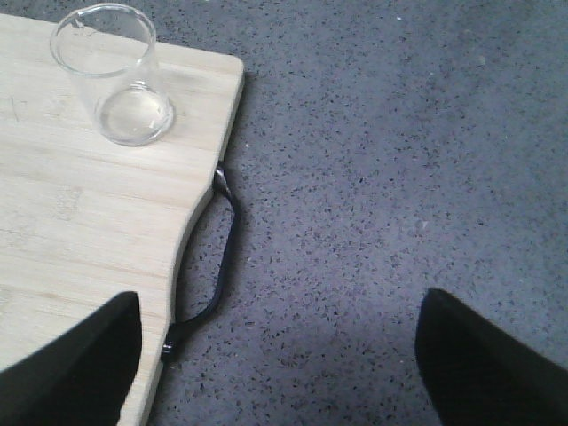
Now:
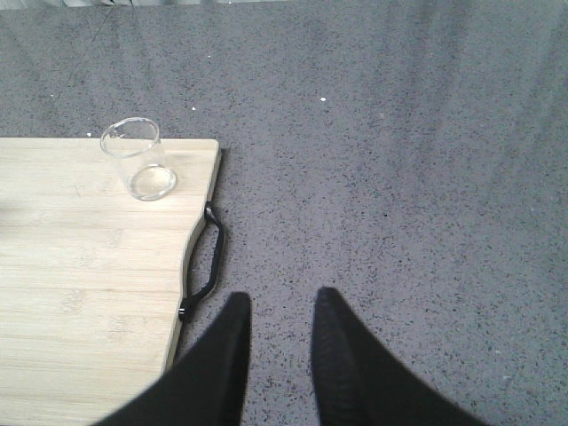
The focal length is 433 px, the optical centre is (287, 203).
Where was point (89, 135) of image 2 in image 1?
[44, 14]
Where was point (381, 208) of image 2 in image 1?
[475, 210]
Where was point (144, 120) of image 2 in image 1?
[131, 11]
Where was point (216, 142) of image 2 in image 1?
[239, 62]
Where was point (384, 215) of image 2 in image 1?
[479, 223]
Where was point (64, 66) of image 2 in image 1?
out of view
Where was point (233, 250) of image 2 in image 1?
[252, 246]
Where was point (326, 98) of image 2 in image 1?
[403, 18]
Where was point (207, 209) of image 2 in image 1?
[218, 173]
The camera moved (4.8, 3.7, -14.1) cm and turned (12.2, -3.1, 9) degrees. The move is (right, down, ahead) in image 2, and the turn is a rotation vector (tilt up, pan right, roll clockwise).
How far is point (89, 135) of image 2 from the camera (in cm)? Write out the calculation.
In image 1: (44, 14)
Lens distortion: small
Corrected for the turn = (44, 14) rotated by (-12.2, 3.1, -9) degrees = (69, 153)
Parallax in x = 69 - 89 = -20 px
Pixels from centre = 69 - 287 = -218 px
Depth = (focal length · move right - pixels from centre · move ahead) / parallax = (433 · 4.8 - (-218) · (-14.1)) / (-20) = (2078.4 - 3073.8) / (-20) = -995.4 / (-20) = 49.8 cm
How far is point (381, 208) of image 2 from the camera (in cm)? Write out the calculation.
In image 1: (475, 210)
Lens distortion: small
Corrected for the turn = (475, 210) rotated by (-12.2, 3.1, -9) degrees = (514, 272)
Parallax in x = 514 - 381 = 133 px
Pixels from centre = 514 - 287 = 227 px
Depth = (focal length · move right - pixels from centre · move ahead) / parallax = (433 · 4.8 - 227 · (-14.1)) / 133 = (2078.4 - (-3200.7)) / 133 = 5279.1 / 133 = 39.7 cm
